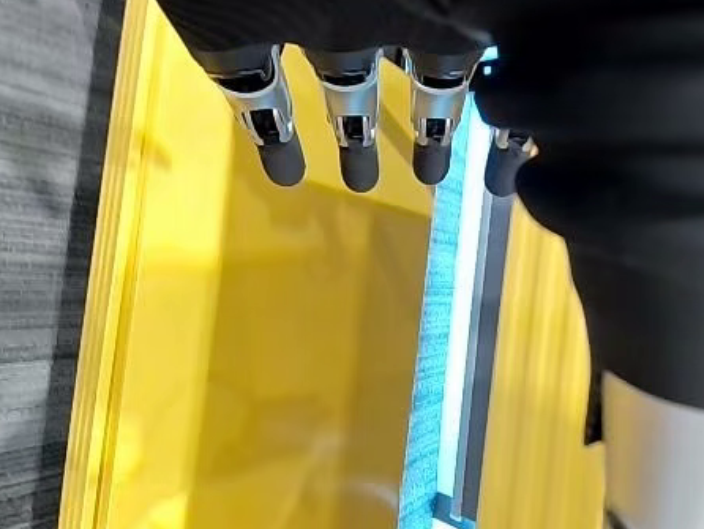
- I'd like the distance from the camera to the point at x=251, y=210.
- about 18.2in
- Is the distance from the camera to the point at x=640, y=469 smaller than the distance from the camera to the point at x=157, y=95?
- yes
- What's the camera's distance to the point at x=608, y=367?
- about 2.5in
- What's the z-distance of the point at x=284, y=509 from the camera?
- about 19.7in
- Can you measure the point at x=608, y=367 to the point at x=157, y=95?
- about 16.1in
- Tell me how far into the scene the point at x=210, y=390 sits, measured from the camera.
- about 17.1in
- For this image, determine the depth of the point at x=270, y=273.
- about 18.9in
